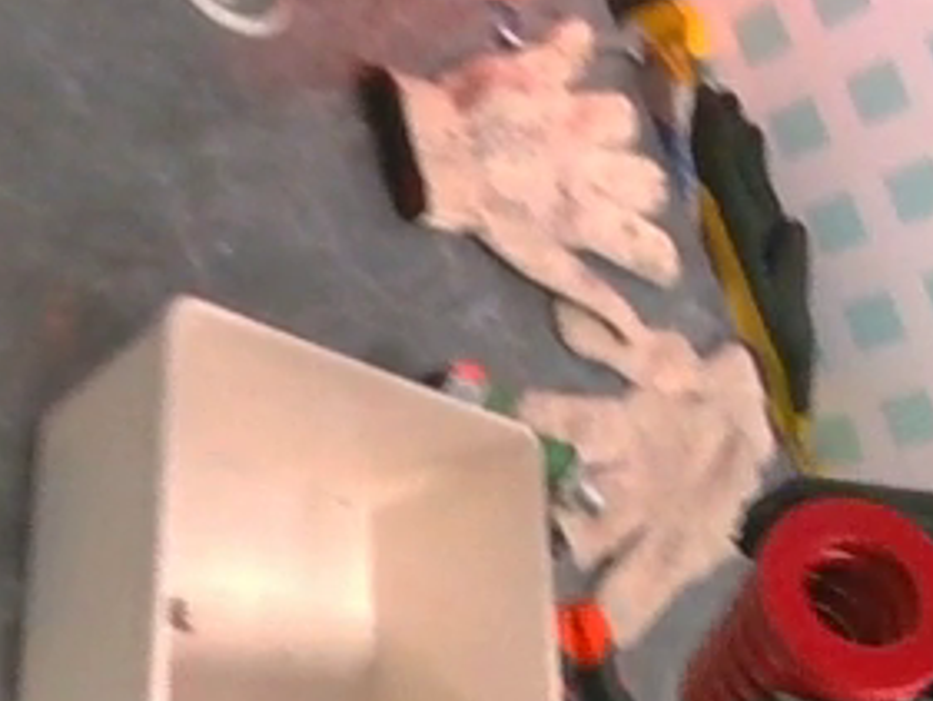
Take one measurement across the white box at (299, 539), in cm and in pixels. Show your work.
Real span ~ 15.8 cm
Opposite edges: (36, 520), (545, 558)
Span in pixels = sqrt((545 - 36)**2 + (558 - 520)**2) = 510 px
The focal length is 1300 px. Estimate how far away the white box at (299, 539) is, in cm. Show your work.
Distance = focal length * real span / span in pixels = 1300 * 15.8 / 510 = 40.3 cm
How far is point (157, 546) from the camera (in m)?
0.305
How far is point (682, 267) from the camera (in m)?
0.697
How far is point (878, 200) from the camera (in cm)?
75.8
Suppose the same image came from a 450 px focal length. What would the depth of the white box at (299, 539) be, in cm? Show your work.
Distance = focal length * real span / span in pixels = 450 * 15.8 / 510 = 13.9 cm
